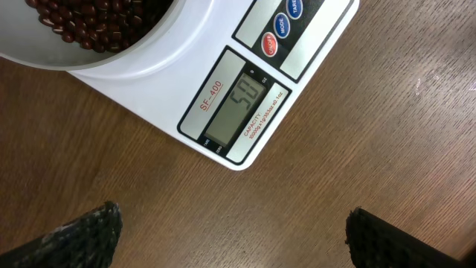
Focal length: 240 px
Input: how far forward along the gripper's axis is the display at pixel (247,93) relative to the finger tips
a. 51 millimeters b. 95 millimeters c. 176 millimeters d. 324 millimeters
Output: b.
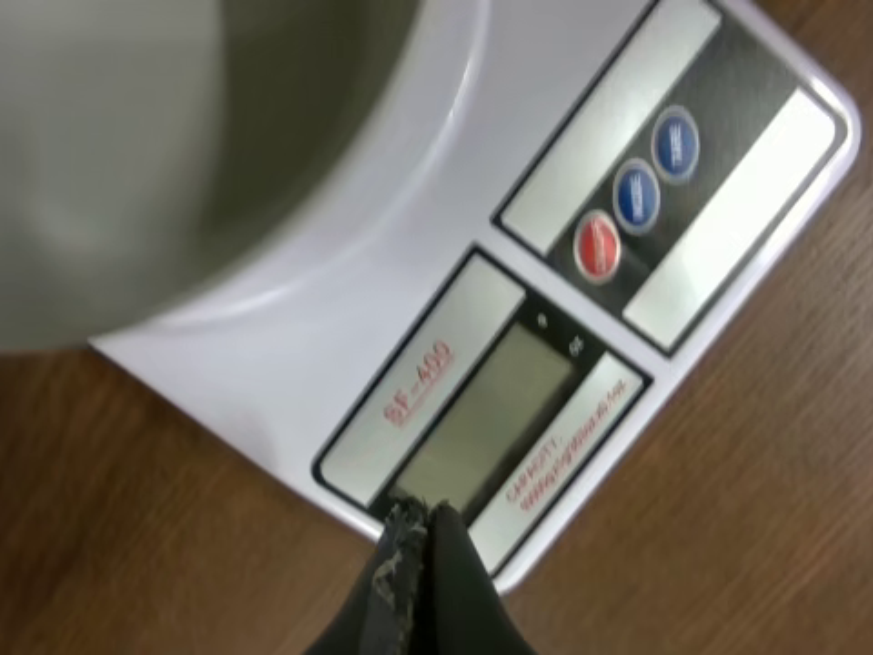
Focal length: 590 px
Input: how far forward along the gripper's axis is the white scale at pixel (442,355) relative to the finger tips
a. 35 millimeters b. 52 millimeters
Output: b.
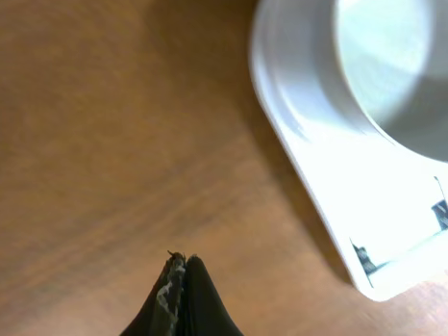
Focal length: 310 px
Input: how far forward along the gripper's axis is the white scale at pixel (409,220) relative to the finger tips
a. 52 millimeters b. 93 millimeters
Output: b.
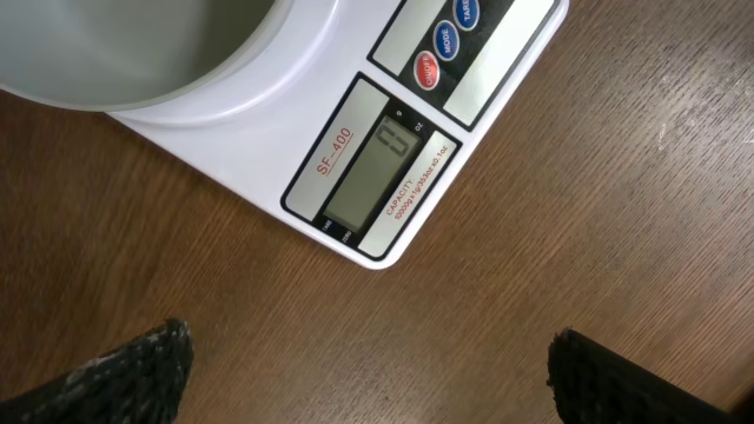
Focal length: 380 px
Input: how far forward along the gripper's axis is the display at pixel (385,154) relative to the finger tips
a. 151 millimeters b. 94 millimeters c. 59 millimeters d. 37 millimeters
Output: b.
